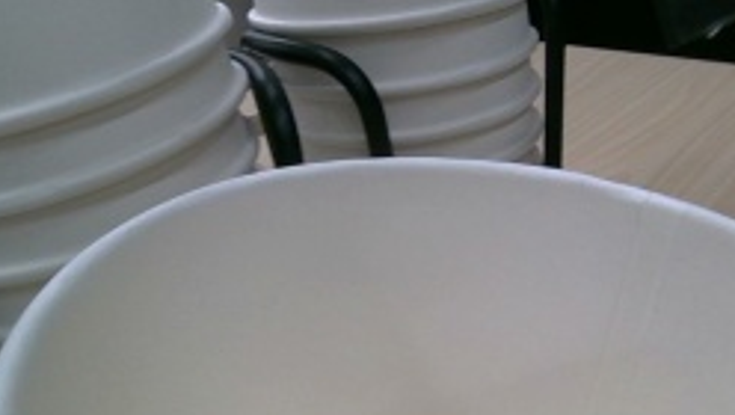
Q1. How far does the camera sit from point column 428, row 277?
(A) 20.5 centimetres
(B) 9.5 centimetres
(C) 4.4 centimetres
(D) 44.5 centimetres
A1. B

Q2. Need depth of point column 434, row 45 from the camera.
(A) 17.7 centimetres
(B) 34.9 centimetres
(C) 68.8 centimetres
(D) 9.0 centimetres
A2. A

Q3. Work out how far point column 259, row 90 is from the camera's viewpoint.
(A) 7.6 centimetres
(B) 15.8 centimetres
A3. B

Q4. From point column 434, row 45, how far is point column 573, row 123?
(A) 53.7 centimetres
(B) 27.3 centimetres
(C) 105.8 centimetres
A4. B

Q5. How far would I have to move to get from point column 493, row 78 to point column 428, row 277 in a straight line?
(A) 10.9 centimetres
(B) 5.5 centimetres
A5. A

